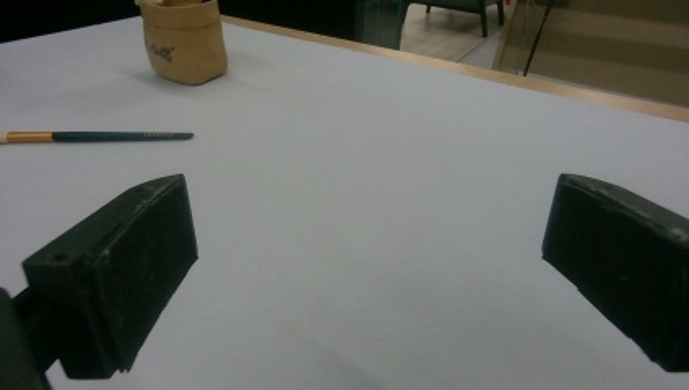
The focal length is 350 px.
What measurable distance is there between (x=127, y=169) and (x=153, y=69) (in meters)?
0.190

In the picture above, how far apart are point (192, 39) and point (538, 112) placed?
0.348 meters

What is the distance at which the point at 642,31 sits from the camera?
1165mm

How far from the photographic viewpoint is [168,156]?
0.889 ft

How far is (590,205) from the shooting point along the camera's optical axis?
0.074 m

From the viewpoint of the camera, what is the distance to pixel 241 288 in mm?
179

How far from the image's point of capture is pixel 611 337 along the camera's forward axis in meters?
0.159

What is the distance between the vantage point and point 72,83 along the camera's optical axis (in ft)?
1.236

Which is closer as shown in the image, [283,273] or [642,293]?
[642,293]

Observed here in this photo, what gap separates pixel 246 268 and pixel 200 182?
89 millimetres

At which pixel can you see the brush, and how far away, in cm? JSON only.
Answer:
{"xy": [98, 137], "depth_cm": 28.3}

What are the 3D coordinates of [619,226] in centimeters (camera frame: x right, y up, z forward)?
(5.4, -0.6, 6.9)

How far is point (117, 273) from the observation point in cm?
6.0

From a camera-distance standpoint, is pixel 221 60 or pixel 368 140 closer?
pixel 368 140

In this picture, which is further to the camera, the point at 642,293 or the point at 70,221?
the point at 70,221

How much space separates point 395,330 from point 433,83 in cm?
30.6

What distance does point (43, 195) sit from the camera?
0.233 m

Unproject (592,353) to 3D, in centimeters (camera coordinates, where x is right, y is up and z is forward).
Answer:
(10.8, -6.9, 15.3)
